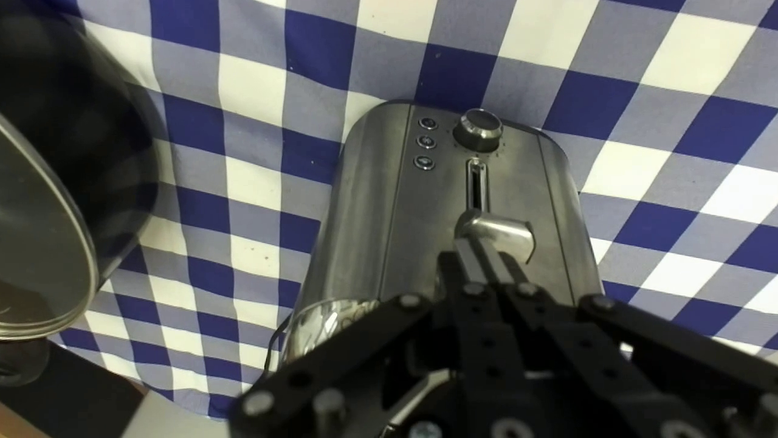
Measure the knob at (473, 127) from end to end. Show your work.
Real size ≈ 2.4 cm
Edges: (460, 121), (499, 140)
Size in the image = √((499 − 460)² + (140 − 121)²) = 43 px
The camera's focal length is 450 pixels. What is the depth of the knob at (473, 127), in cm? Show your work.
Distance from the camera = focal length × real size / size in the image = 450 × 2.4 / 43 = 25.1 cm
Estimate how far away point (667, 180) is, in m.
0.304
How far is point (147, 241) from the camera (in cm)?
41.3
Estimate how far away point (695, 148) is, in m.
0.288
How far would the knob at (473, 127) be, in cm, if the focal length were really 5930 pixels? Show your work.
Distance from the camera = focal length × real size / size in the image = 5930 × 2.4 / 43 = 331.0 cm
